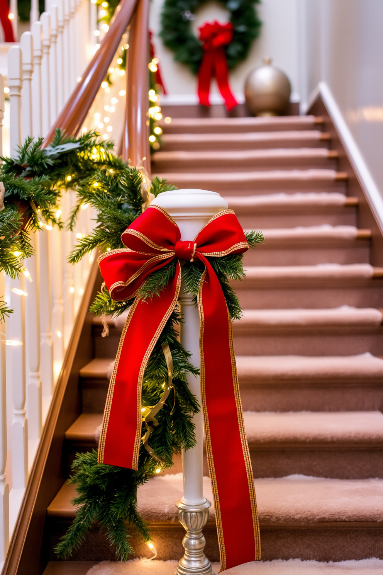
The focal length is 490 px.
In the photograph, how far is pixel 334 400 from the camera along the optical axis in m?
1.68

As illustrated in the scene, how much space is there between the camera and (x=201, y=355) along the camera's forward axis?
0.89 meters

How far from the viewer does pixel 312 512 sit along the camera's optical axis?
126 cm

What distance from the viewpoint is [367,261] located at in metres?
2.22

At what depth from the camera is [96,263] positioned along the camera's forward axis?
6.27ft

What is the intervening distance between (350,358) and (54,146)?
49.7 inches

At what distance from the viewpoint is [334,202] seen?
2.42 metres

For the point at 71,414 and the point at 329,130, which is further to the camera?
the point at 329,130

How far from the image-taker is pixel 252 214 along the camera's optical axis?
245 cm

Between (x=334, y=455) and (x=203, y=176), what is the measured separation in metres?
1.67

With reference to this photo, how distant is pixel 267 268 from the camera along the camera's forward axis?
210cm

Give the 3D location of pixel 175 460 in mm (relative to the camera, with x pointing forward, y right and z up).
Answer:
(1464, -48, -523)

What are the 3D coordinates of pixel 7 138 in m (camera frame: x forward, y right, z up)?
(2.64, -1.00, 0.81)

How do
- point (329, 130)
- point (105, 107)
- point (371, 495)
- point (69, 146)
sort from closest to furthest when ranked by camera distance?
point (69, 146) < point (371, 495) < point (105, 107) < point (329, 130)

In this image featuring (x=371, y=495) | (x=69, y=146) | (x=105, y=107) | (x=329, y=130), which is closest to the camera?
(x=69, y=146)

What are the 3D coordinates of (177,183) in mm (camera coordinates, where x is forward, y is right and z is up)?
(2582, -75, 552)

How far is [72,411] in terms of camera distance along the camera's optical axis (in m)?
1.51

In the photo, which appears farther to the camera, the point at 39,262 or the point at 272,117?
the point at 272,117

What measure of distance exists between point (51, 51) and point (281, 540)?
1645mm

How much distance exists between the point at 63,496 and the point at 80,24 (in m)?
1.93

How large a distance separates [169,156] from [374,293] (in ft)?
4.87

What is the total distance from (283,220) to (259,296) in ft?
1.89

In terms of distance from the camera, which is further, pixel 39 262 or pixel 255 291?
pixel 255 291
